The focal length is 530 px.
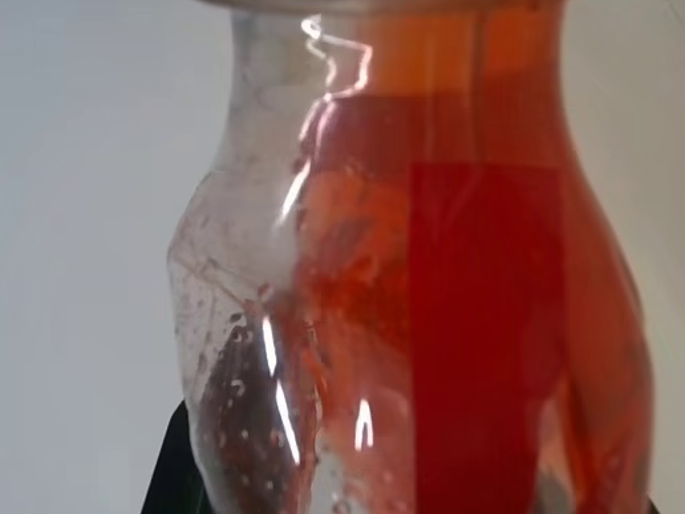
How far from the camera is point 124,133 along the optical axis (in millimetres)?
318

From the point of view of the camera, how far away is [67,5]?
0.311 metres

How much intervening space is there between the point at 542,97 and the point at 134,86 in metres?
0.237

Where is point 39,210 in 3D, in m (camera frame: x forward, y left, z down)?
(0.323, 0.194, -0.030)

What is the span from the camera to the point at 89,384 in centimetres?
32.7

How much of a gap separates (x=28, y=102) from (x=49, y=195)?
60 millimetres

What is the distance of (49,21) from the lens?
312 mm

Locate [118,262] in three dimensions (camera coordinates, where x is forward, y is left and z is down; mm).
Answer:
(325, 142, 3)

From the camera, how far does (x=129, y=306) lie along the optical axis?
32.7 cm

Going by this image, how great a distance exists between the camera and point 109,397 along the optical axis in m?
0.327

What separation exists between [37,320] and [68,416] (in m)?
0.065

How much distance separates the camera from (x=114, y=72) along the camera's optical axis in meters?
0.314

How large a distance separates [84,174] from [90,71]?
64 mm

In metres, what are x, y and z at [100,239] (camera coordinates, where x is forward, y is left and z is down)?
(0.326, 0.155, -0.011)

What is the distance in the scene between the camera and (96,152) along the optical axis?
0.320 m

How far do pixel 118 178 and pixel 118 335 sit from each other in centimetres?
10.0

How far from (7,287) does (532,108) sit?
33.2 cm

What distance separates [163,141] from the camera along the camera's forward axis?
1.043 ft
